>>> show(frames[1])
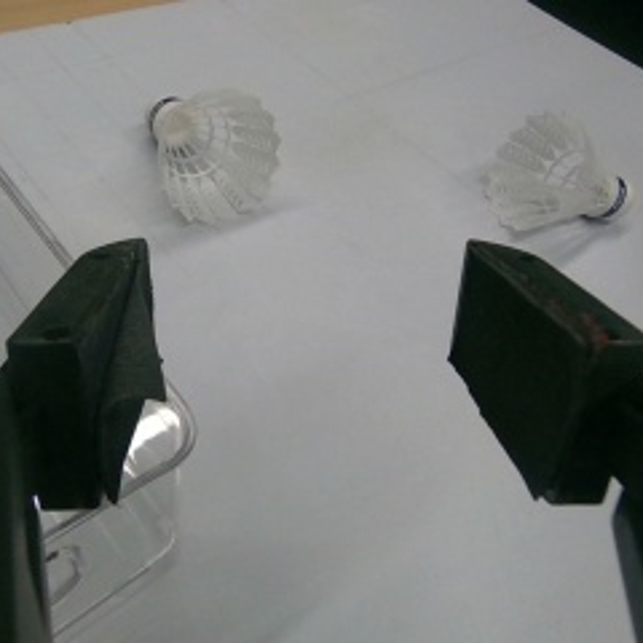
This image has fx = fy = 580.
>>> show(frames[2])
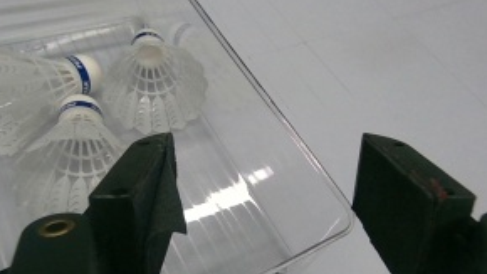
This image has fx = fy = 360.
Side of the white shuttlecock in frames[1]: left.
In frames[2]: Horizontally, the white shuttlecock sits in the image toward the left.
